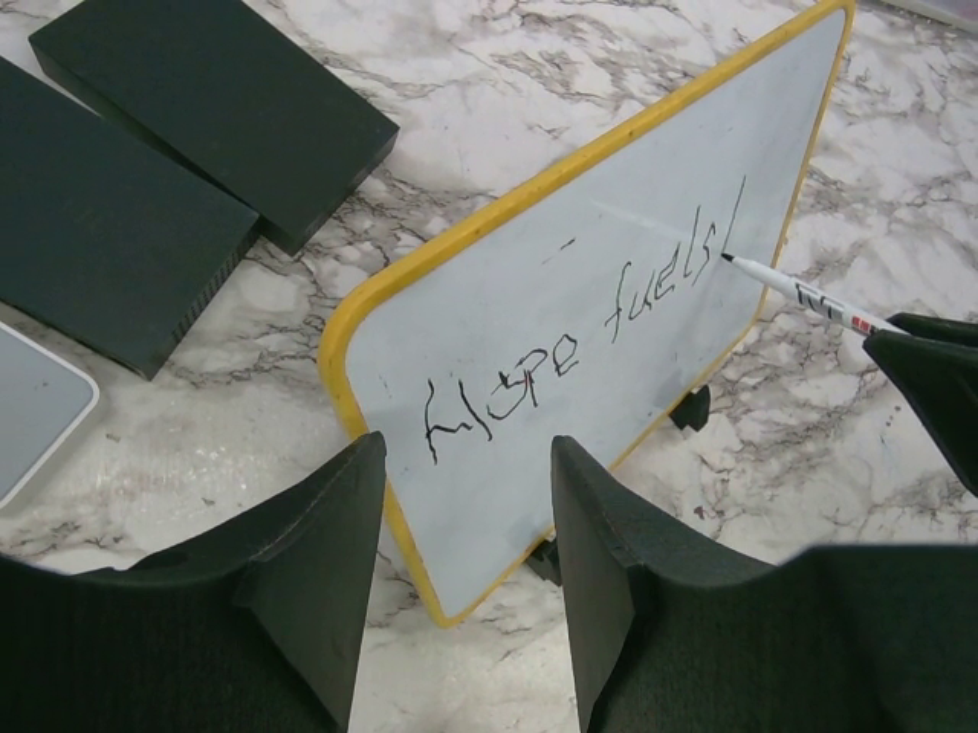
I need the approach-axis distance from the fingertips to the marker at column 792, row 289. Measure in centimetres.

about 13.6 cm

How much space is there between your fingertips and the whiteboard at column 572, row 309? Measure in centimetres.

about 9.2 cm

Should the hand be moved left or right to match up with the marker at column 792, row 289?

right

